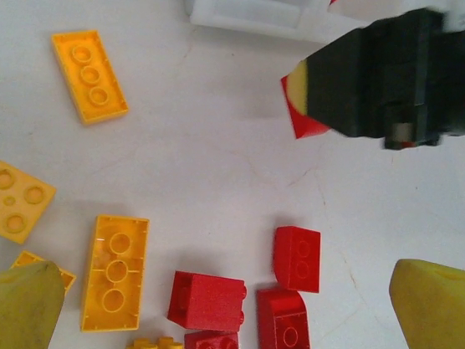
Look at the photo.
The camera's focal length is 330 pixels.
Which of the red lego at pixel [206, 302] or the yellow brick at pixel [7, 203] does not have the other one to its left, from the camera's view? the yellow brick
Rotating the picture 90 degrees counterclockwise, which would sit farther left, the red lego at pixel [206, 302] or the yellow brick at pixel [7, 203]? the yellow brick
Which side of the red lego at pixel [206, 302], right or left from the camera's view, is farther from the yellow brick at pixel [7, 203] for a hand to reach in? right
